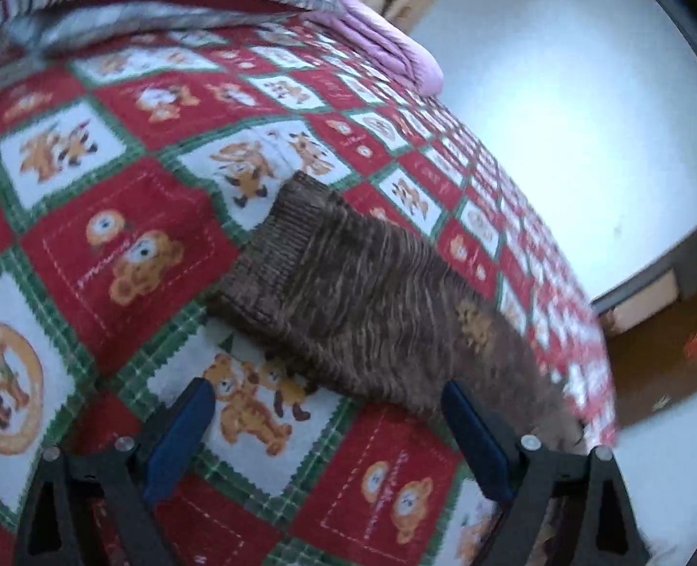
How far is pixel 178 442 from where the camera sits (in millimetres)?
68

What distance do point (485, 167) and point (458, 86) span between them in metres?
1.329

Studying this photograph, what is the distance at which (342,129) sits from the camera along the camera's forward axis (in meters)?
0.303

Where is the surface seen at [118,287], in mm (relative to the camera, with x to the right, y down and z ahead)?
(-96, 1, 97)

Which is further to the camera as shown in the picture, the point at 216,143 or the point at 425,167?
the point at 425,167

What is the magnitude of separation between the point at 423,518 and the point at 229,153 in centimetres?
26.4

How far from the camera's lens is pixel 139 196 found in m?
0.121

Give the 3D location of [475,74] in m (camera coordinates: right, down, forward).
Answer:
(0.861, -1.379, 1.459)

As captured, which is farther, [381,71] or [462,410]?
[381,71]

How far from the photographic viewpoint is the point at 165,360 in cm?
9.9

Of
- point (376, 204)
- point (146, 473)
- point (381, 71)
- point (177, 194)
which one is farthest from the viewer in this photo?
point (381, 71)

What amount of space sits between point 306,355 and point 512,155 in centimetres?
214.0

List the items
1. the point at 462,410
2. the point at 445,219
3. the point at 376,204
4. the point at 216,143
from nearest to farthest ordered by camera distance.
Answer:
the point at 462,410, the point at 216,143, the point at 376,204, the point at 445,219

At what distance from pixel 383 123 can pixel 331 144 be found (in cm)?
16.6

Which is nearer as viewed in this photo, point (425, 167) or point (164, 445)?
point (164, 445)

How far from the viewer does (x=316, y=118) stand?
0.286 meters

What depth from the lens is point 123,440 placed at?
5.5cm

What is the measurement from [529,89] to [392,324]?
2.127 metres

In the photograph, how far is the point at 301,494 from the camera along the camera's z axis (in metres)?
0.105

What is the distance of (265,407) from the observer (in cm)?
11.7

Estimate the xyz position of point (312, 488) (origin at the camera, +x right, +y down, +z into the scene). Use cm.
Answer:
(-1.4, 9.2, 10.9)

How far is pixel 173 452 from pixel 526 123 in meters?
2.226

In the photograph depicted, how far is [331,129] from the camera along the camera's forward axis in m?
0.290
